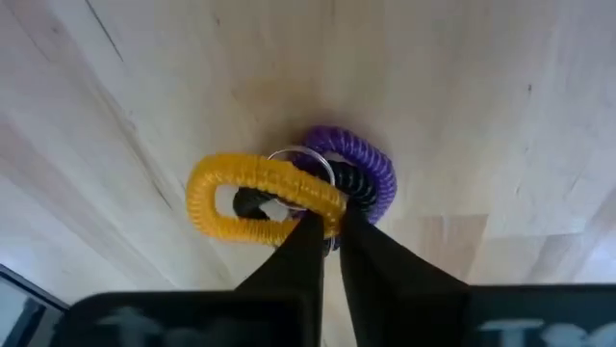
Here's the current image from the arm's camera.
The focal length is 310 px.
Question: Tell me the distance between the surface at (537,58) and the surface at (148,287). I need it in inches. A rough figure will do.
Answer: Approximately 9in

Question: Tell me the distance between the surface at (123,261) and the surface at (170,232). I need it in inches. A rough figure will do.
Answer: Approximately 2in

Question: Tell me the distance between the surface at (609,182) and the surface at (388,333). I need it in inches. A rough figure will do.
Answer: Approximately 5in

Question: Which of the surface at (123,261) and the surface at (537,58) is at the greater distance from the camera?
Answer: The surface at (123,261)

